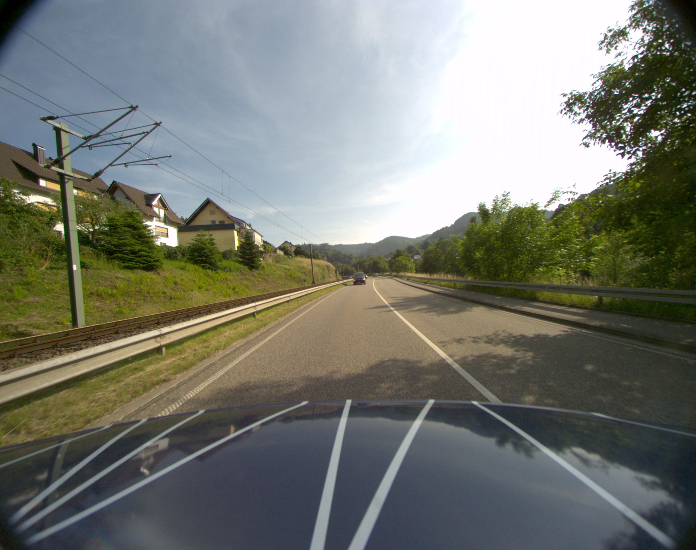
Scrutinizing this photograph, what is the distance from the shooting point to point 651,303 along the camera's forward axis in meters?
6.17

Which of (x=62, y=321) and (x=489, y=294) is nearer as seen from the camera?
(x=62, y=321)

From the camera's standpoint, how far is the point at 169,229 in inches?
1498

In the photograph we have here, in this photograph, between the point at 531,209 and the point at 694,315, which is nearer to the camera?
the point at 694,315

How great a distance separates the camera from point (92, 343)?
238 inches

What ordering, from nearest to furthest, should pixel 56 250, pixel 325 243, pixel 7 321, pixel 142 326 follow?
pixel 142 326
pixel 7 321
pixel 56 250
pixel 325 243

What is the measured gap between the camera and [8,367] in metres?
4.54

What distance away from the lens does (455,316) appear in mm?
9319

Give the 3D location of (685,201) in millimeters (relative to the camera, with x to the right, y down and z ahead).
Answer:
(9532, -2161, 6932)

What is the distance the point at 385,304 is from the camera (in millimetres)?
13692

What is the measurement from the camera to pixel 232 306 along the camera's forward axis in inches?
483

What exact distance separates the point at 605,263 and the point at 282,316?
34555 millimetres

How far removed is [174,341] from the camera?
4586 mm

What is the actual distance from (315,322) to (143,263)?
1606 centimetres

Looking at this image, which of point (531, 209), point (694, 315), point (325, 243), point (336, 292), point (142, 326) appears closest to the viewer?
point (694, 315)

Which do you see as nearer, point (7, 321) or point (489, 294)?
point (7, 321)

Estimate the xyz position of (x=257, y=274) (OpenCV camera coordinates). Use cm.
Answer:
(-1252, -41, 3312)

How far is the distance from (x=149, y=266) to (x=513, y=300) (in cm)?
2309

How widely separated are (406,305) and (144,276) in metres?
17.8

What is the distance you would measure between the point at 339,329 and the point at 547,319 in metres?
6.56

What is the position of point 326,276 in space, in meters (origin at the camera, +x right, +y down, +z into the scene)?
(-5.39, -0.36, 57.30)

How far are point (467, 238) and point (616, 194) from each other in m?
7.55

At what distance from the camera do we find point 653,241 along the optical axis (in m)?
7.14
